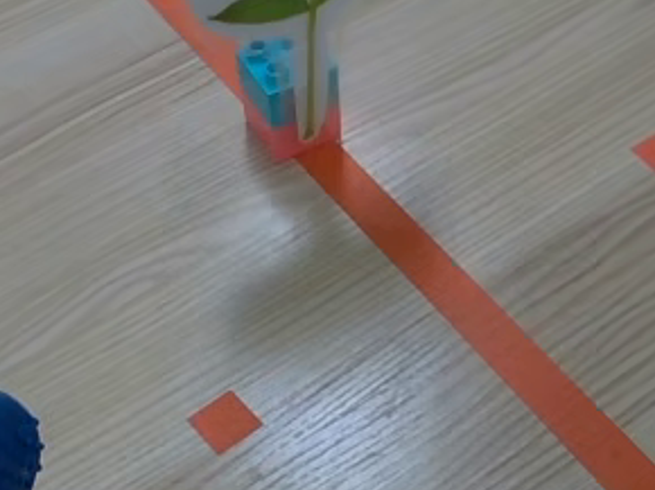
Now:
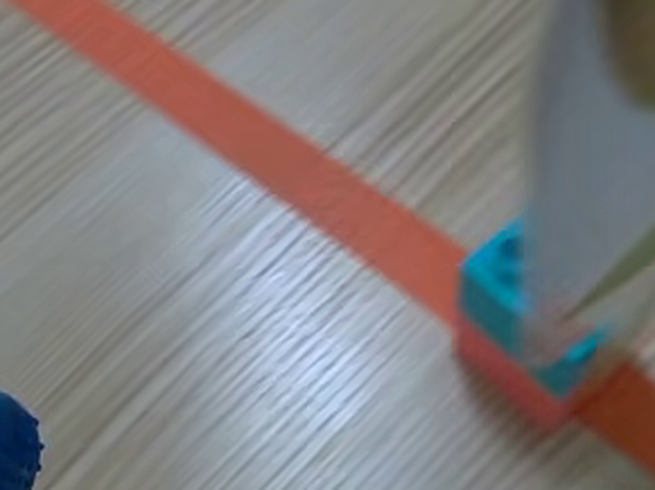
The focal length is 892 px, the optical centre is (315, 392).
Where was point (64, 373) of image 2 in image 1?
[42, 103]
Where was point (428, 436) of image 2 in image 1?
[219, 158]
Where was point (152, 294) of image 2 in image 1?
[101, 74]
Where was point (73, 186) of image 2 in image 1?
[77, 17]
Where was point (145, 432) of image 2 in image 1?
[75, 135]
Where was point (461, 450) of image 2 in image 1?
[233, 166]
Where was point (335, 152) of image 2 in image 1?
hidden
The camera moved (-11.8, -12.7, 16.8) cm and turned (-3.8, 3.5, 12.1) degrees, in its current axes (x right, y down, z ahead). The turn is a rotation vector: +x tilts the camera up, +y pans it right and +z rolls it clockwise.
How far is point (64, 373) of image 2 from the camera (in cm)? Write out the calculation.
Same point in image 1: (42, 103)
Lens distortion: small
Corrected for the turn = (42, 103) rotated by (3.8, -3.5, -12.1) degrees = (-89, 102)
Disparity in y = 102 − 373 = -271 px
Pixels from centre = 102 − 392 = -290 px
Depth = (focal length × move down − pixels from centre × move ahead) ÷ disparity = (892 × (-12.7) − (-290) × 16.8) ÷ (-271) = (-11328.4 − (-4872)) ÷ (-271) = -6456.4 ÷ (-271) = 23.8 cm
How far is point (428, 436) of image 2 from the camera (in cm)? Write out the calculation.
Same point in image 1: (219, 158)
Lens distortion: small
Corrected for the turn = (219, 158) rotated by (3.8, -3.5, -12.1) degrees = (107, 123)
Disparity in x = 107 − 428 = -321 px
Pixels from centre = 107 − 315 = -208 px
Depth = (focal length × move right − pixels from centre × move ahead) ÷ disparity = (892 × (-11.8) − (-208) × 16.8) ÷ (-321) = (-10525.6 − (-3494.4)) ÷ (-321) = -7031.2 ÷ (-321) = 21.9 cm
